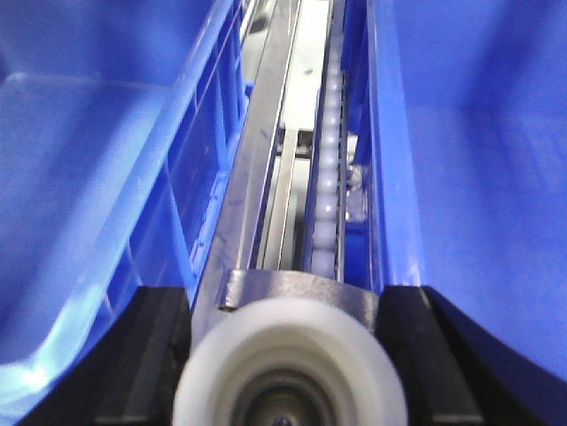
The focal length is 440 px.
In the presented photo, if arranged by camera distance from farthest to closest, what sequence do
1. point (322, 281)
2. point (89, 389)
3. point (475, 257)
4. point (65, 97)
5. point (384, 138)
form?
point (65, 97), point (475, 257), point (384, 138), point (322, 281), point (89, 389)

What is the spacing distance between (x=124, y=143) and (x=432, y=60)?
13.71 inches

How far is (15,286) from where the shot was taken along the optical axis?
1.238 feet

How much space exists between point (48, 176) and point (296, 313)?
0.447 meters

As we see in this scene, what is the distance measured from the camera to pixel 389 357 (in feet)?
0.305

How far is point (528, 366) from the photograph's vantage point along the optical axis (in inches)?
2.94

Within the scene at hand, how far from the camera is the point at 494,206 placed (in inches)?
16.96

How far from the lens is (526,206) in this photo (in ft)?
1.421

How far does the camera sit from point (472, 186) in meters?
0.445

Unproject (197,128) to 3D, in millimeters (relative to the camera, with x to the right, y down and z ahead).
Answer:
(-66, -54, 336)

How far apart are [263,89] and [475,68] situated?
0.809 feet

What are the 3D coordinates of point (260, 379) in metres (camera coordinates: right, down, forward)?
(-0.005, 0.037, 0.090)

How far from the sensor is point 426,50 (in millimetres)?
460

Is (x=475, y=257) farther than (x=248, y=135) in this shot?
No

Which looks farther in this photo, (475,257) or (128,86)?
(128,86)

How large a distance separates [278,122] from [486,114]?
24.1 cm

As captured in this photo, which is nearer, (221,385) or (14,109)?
(221,385)

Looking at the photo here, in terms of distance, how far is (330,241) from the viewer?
0.419 meters

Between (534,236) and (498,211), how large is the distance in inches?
1.49

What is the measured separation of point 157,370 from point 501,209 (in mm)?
424

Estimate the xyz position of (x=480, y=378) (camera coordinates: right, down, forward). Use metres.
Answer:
(0.033, 0.030, 0.074)

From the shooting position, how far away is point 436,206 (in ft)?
1.409

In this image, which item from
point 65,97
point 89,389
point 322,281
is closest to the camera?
point 89,389
